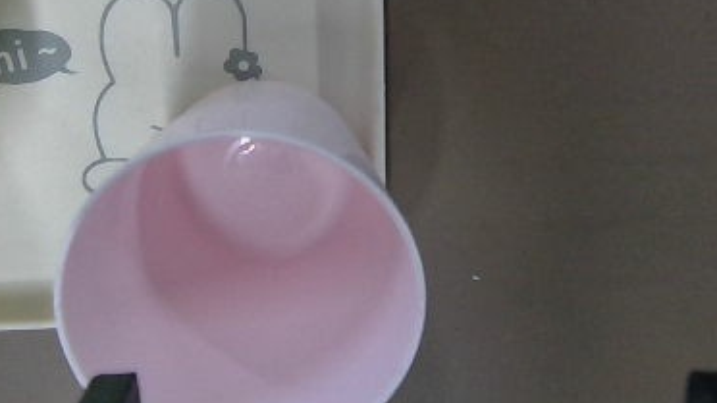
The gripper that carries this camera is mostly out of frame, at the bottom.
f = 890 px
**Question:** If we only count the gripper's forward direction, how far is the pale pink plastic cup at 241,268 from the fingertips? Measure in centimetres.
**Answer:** Approx. 10.4cm

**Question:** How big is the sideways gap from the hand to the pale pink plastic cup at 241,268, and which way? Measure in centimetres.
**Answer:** Left 4.6cm

